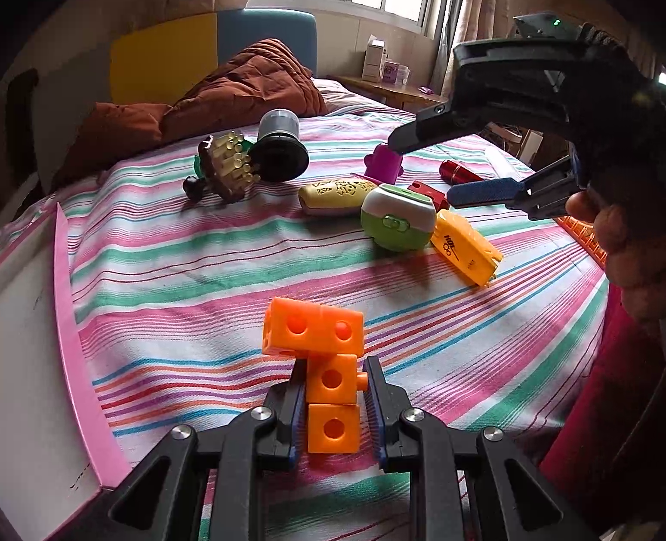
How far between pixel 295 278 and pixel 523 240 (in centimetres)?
25.4

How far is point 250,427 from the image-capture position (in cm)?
6.4

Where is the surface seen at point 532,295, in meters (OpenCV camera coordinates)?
(0.172, 0.017, 0.180)

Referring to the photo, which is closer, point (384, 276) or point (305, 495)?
point (305, 495)

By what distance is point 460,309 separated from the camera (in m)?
0.16

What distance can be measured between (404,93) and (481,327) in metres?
0.99

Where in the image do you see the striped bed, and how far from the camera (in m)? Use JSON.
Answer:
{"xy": [174, 269], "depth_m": 0.156}

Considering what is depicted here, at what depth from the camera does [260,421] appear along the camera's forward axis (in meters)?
0.07

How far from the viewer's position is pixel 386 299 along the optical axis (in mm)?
160

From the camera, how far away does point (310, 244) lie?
188mm

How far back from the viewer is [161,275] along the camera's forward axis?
0.497 ft

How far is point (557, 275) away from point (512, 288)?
95 millimetres

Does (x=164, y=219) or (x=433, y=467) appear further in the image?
(x=164, y=219)

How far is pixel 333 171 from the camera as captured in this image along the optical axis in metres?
0.28

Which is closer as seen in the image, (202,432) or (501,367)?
(202,432)

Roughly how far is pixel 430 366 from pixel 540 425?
84 mm

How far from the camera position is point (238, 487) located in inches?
1.62

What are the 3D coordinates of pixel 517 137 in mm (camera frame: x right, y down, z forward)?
(1195, -907, 1260)
